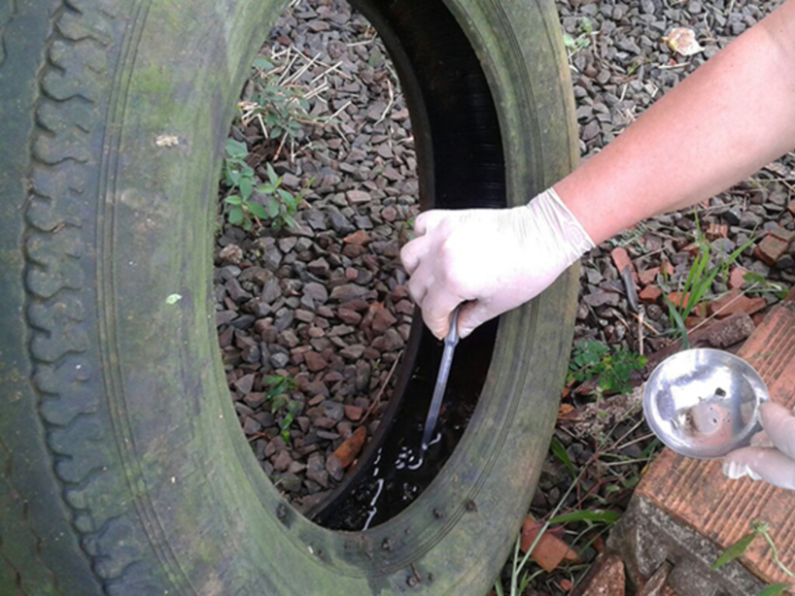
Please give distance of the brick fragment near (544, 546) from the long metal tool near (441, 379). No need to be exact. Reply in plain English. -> Somewhere around 163mm.
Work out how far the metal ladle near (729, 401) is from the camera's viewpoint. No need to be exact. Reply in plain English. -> About 1051mm.
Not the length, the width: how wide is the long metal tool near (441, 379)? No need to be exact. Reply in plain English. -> Maybe 10mm.
